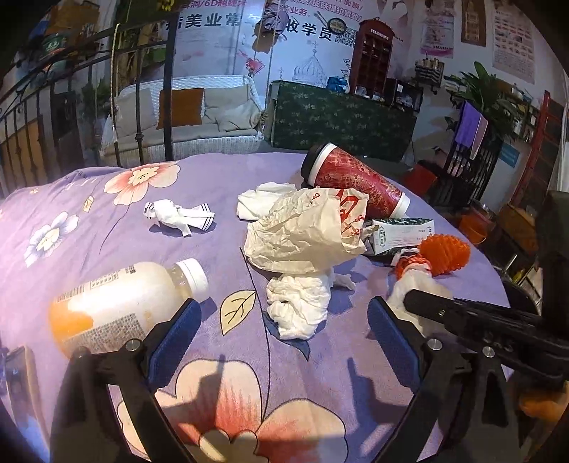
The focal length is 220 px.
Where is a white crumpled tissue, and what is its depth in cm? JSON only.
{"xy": [299, 306], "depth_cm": 17.9}
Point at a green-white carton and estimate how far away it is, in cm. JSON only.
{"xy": [402, 235], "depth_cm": 26.0}
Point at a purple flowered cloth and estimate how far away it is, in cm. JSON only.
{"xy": [213, 185], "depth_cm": 34.2}
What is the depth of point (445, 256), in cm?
21.9
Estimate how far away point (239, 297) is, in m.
0.201
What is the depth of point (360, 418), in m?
0.112
